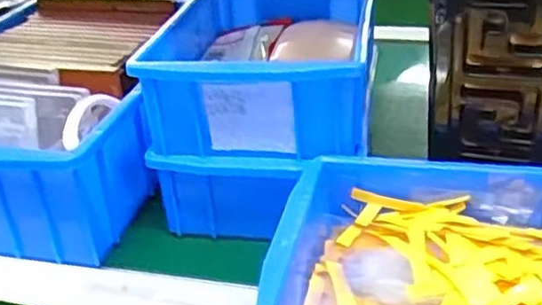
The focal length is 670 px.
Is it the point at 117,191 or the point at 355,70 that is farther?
the point at 117,191

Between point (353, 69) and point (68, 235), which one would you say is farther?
point (68, 235)

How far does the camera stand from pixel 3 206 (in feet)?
1.312

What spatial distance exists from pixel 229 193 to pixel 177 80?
8.6 centimetres

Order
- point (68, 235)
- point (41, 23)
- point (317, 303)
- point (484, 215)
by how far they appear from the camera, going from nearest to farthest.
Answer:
point (317, 303) < point (484, 215) < point (68, 235) < point (41, 23)

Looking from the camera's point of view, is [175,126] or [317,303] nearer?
[317,303]

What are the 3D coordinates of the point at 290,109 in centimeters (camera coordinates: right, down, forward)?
(1.1, -2.4, 36.9)

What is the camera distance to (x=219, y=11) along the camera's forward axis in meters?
0.526

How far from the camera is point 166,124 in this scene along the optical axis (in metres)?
0.388

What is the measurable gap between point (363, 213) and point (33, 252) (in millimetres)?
207

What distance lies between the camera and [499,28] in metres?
0.317

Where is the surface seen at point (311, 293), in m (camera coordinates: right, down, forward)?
(0.020, 0.069, 0.327)

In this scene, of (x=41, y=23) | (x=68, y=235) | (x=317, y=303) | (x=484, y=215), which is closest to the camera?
(x=317, y=303)

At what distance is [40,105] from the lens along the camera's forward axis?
45.9cm

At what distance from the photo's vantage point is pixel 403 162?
36.4 centimetres

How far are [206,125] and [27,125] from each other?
0.415 feet

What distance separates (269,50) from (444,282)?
220mm

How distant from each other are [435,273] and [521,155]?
0.095m

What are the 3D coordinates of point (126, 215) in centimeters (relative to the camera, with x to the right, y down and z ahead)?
(-9.5, 4.2, 44.1)

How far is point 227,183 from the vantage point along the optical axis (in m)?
0.415

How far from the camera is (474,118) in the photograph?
13.82 inches

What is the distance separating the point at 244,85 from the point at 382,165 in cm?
8.7

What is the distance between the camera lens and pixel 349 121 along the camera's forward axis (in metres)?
0.371
